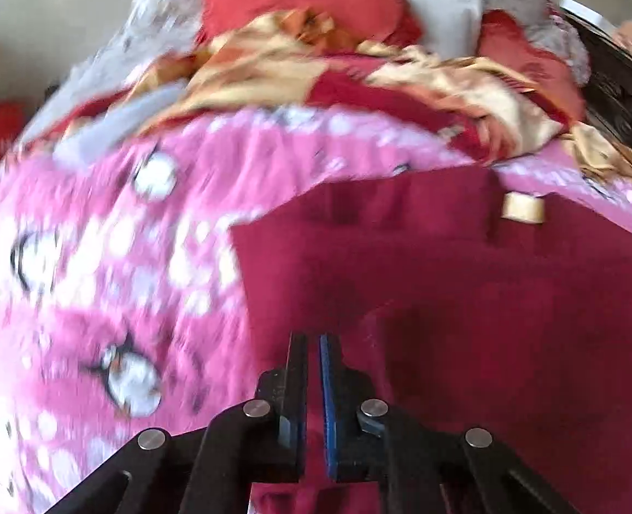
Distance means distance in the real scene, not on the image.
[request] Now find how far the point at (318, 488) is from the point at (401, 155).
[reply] 0.232 m
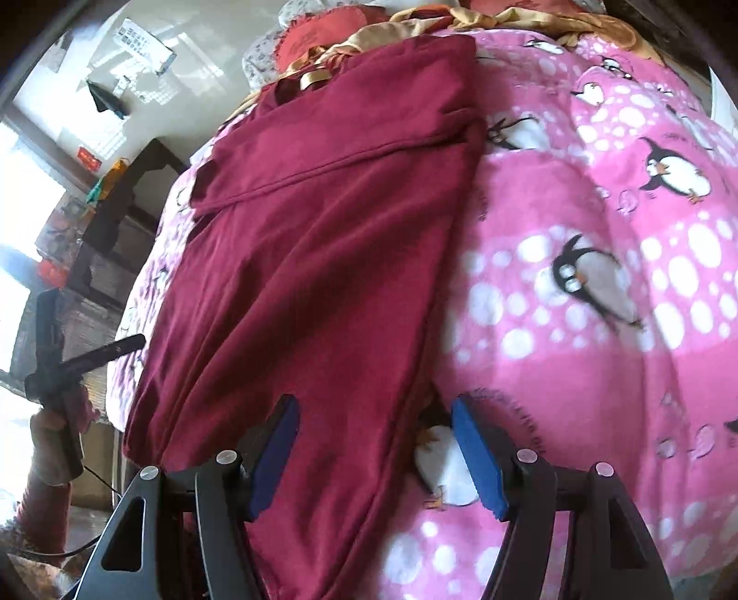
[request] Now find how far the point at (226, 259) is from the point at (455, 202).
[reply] 0.217 m
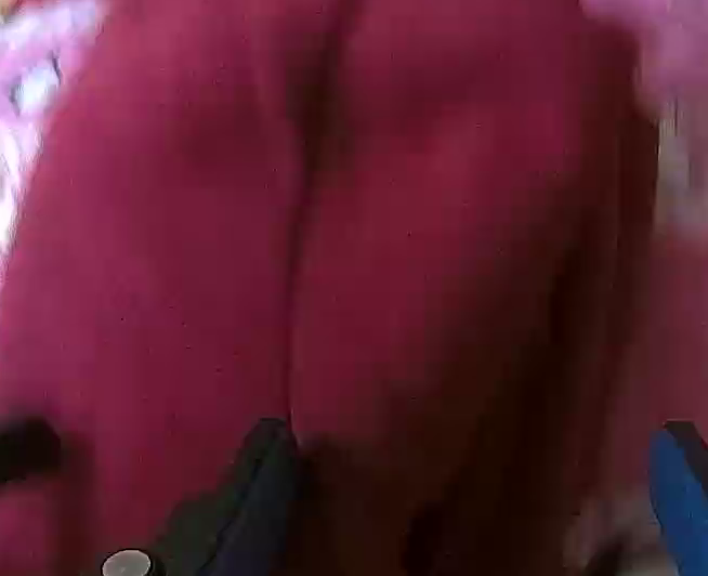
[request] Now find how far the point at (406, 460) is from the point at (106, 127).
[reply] 0.131 m
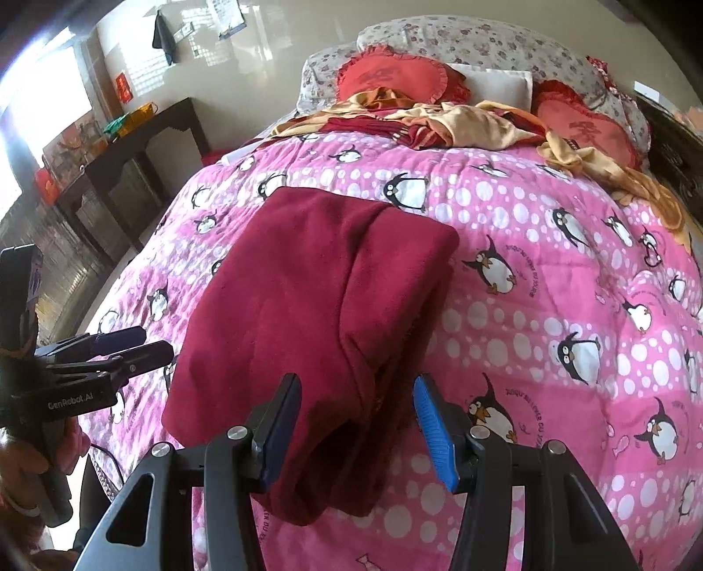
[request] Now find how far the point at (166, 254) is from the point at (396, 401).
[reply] 0.366 m
